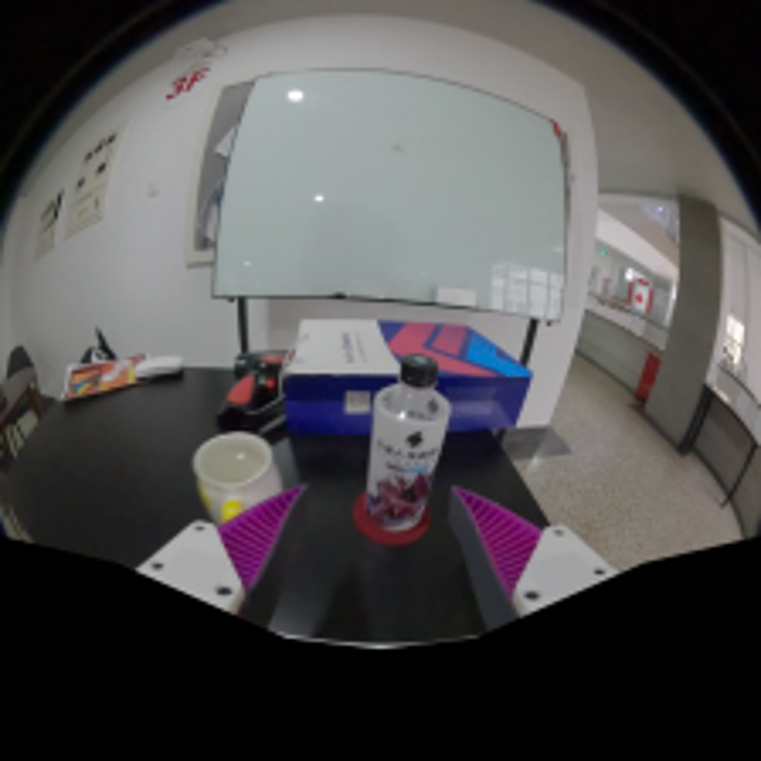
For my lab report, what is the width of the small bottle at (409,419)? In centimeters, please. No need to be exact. 6 centimeters
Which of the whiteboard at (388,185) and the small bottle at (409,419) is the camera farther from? the whiteboard
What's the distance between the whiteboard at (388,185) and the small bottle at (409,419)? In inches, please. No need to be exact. 32 inches
